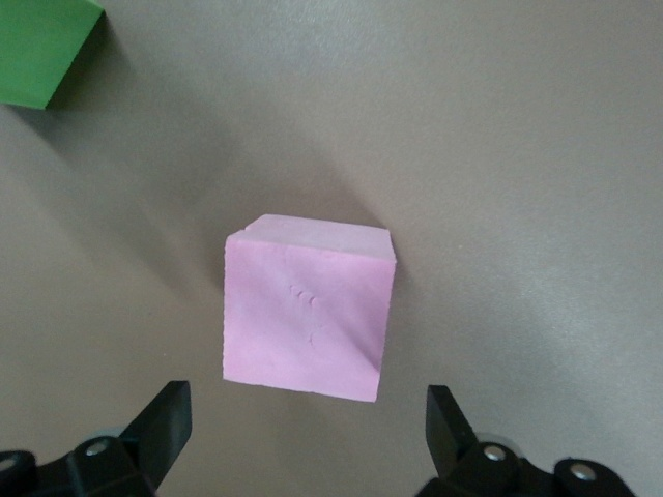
Counting objects from the left edge of the photo, would the green block at column 45, row 33 be counted before the pink block at column 309, row 282?

yes

If a wipe transition reveals the image starting from the right edge, is the gripper revealed after or before the green block at column 45, row 33?

before

